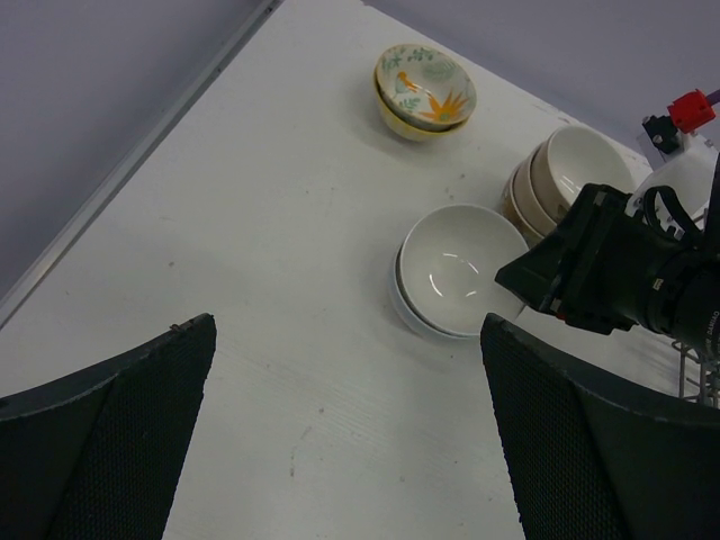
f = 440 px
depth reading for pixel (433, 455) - 397 mm
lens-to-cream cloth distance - Not found
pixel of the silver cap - Can't see any silver cap
